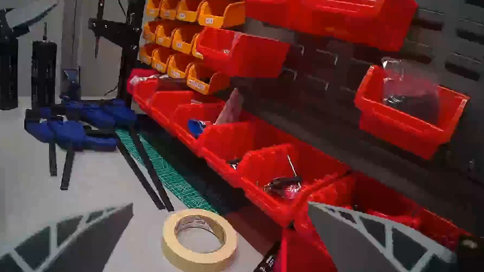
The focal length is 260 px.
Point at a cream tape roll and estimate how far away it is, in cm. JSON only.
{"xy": [185, 259], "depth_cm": 34.8}
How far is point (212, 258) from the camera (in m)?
0.36
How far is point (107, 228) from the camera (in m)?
0.09
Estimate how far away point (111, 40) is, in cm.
73.5
